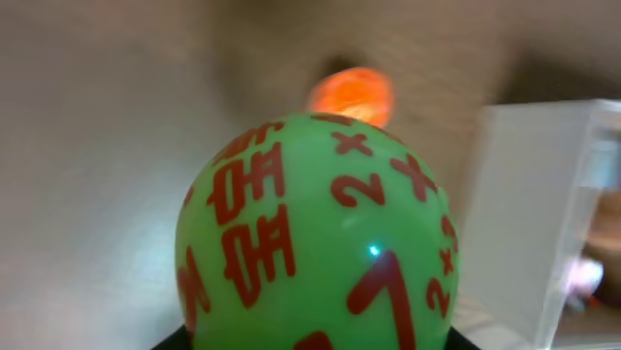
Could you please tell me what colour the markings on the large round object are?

Red

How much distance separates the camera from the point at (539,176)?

Maybe 23.4 centimeters.

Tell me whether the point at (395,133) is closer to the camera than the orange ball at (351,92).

no

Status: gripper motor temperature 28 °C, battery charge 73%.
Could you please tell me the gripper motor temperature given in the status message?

The gripper motor temperature is 28 °C.

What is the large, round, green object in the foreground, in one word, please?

Ball

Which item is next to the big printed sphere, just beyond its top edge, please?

A small orange round object

